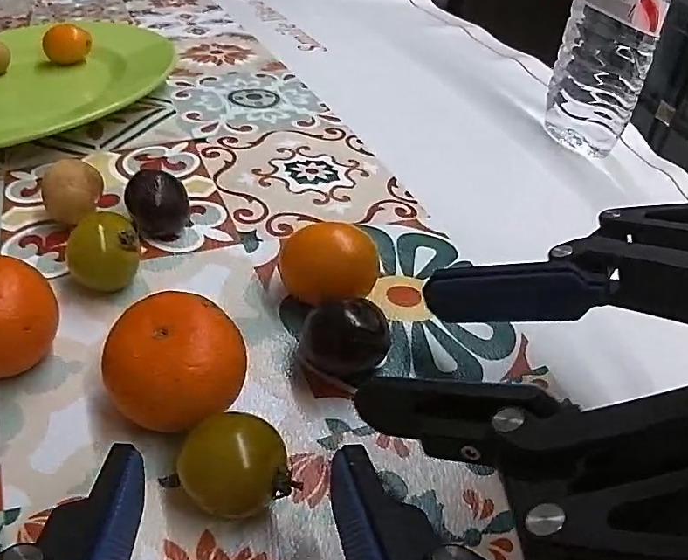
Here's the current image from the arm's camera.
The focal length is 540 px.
Operator: Does point (388, 39) sit beyond the 30 cm mark from the camera?
Robot: yes
Operator: Guess how far point (95, 431) is from the lens. Measure in centimeters.
Robot: 14.1 cm
Operator: From where the camera sits, does point (567, 263) lie nearer than point (263, 482)?
Robot: no
Operator: Checking: how far is point (264, 242) from my camera right now, in centimeters?
Robot: 21.8 cm
Operator: Tell me how far into the scene point (22, 245) sits, measured from the camera. Measure in centimeters.
Robot: 19.2 cm
Operator: For this image, determine the depth of point (414, 86). Measure in centimeters.
Robot: 38.5 cm
